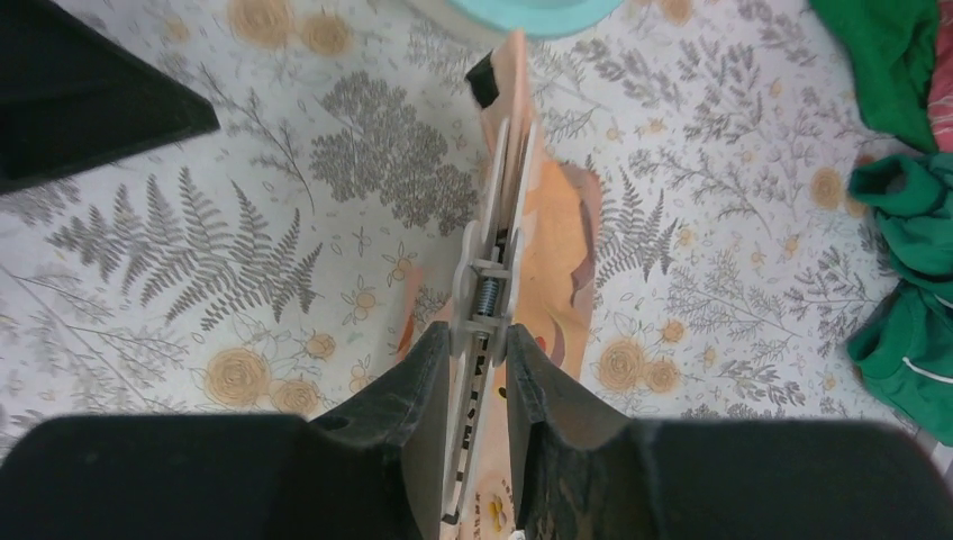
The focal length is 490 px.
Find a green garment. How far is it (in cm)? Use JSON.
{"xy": [901, 185], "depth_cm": 41.0}
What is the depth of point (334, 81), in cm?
33.0
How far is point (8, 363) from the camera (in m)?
0.288
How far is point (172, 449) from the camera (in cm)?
3.2
